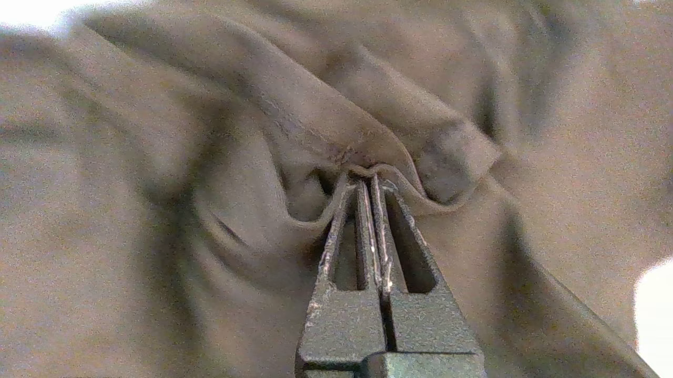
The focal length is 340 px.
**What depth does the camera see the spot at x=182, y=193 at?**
4.8 inches.

